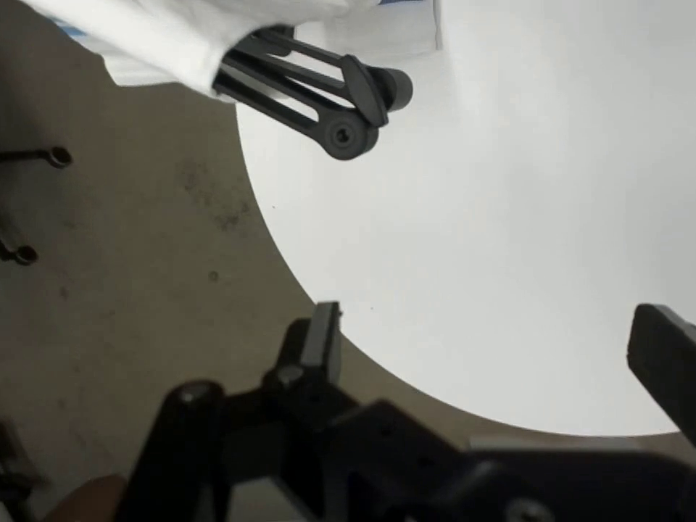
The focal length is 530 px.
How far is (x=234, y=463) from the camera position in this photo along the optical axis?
11.3 cm

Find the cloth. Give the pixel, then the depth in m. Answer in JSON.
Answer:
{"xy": [186, 35], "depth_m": 0.275}

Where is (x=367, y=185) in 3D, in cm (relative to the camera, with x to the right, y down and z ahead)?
(2.8, -10.4, 73.1)

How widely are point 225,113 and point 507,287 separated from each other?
1110 mm

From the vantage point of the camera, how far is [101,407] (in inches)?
82.01

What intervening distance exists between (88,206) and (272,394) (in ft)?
6.249

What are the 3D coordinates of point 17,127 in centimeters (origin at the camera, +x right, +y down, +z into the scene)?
(-107.2, -43.5, 180.3)

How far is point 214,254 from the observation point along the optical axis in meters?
1.705

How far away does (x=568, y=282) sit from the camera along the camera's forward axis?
68.4 centimetres

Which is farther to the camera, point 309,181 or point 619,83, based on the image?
point 309,181

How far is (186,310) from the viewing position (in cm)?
180.9

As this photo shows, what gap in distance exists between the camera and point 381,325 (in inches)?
31.28

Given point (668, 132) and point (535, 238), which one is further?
point (535, 238)

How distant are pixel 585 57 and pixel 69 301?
189.9cm

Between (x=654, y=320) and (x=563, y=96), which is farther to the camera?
(x=563, y=96)

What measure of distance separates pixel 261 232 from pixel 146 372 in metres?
0.743

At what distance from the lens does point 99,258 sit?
1.864 metres

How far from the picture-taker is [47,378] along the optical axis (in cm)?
212.7
